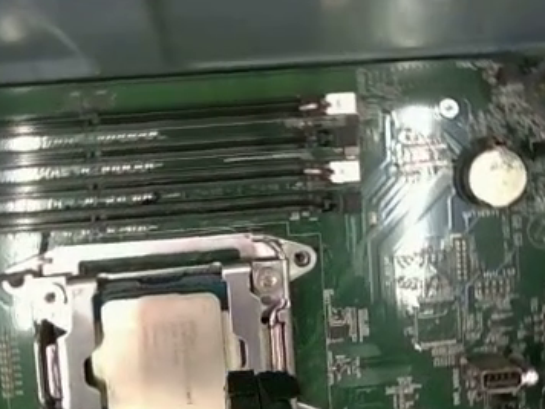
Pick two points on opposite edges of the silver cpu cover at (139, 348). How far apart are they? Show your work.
Actual size ≈ 8.2 cm
Opposite edges: (38, 357), (291, 337)
Size in the image = √((291 − 38)² + (357 − 337)²) = 254 px
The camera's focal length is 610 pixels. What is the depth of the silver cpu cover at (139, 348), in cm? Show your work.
Depth = focal length × actual size ÷ size in the image = 610 × 8.2 ÷ 254 = 19.7 cm
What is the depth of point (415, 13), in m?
0.132
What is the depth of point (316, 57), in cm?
18.4
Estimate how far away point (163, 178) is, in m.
0.198
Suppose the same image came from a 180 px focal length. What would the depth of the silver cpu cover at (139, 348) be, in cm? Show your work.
Depth = focal length × actual size ÷ size in the image = 180 × 8.2 ÷ 254 = 5.8 cm
